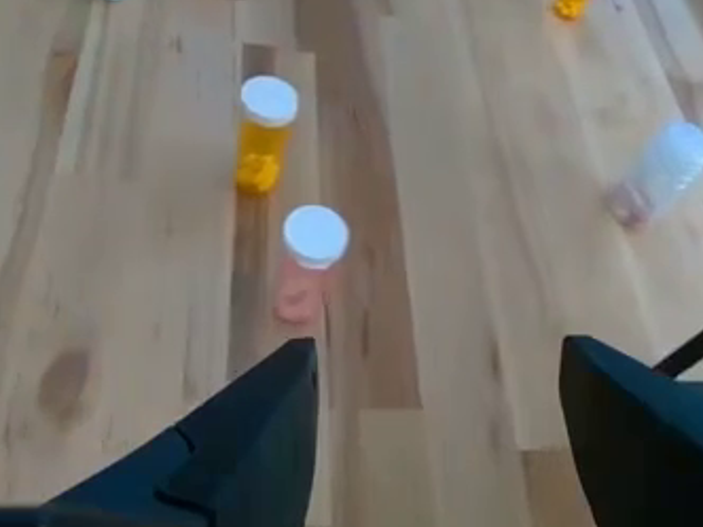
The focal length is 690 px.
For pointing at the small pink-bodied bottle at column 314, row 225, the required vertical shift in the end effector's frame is down.
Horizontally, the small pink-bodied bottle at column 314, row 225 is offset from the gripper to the left.
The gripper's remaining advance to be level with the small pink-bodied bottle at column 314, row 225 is 16.6 cm.
